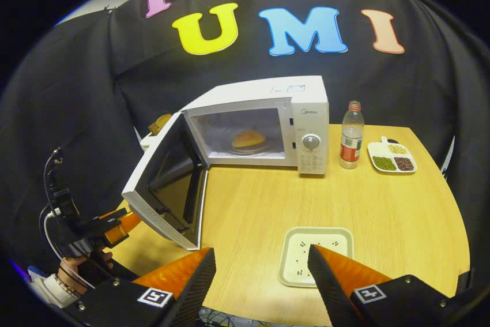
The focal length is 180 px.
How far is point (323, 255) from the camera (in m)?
0.123
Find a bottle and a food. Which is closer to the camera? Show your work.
Bottle: pixel (351, 137), depth ≈ 43.3 cm
Food: pixel (249, 139), depth ≈ 60.2 cm
Comparison: 43.3 < 60.2
Answer: bottle
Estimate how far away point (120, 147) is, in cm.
87.4
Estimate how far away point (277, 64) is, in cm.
66.1
